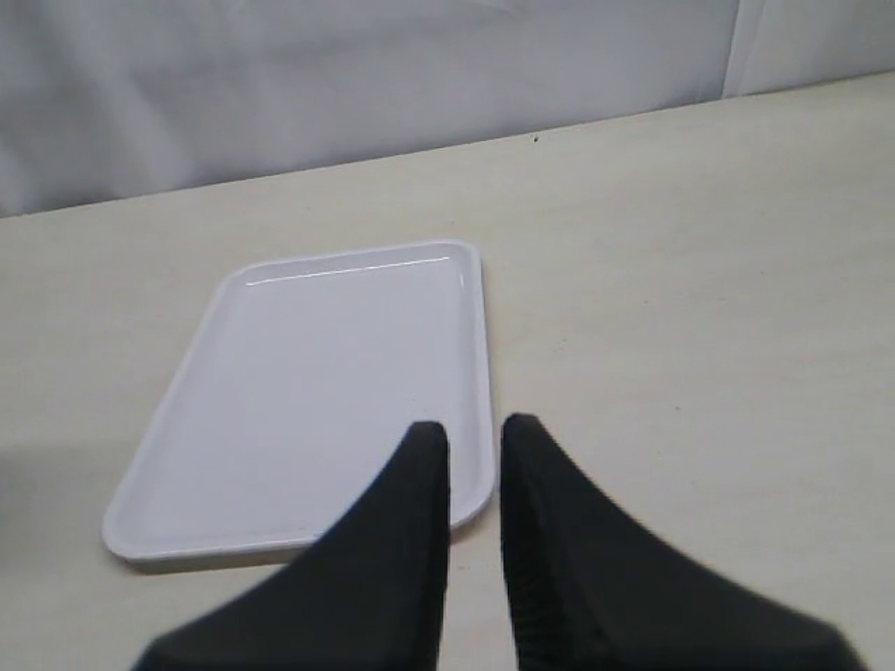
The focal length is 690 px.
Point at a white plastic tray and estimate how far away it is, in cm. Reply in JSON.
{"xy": [315, 359], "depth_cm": 46.1}
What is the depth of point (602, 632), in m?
0.055
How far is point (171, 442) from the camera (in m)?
0.413
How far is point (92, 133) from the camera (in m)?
0.713
